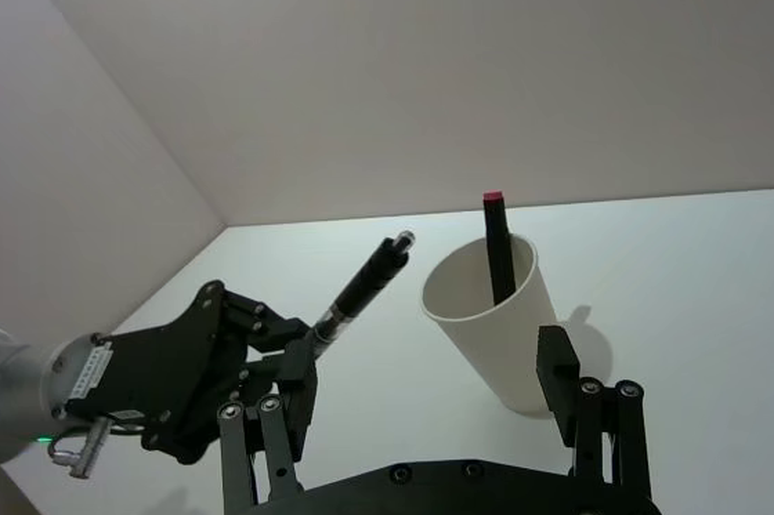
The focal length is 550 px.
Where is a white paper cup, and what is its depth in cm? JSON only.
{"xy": [496, 337], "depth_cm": 35.6}
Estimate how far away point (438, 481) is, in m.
0.112
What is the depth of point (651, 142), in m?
0.509
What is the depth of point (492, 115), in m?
0.583
